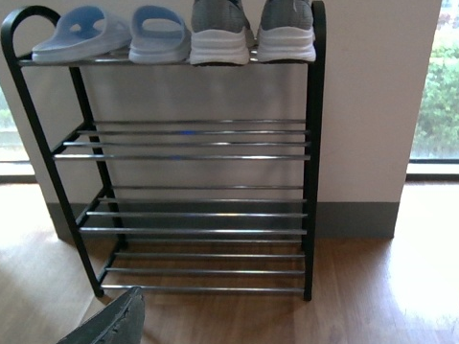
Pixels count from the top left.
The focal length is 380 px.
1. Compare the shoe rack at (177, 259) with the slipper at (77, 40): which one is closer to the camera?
the slipper
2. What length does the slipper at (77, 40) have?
12.9 centimeters
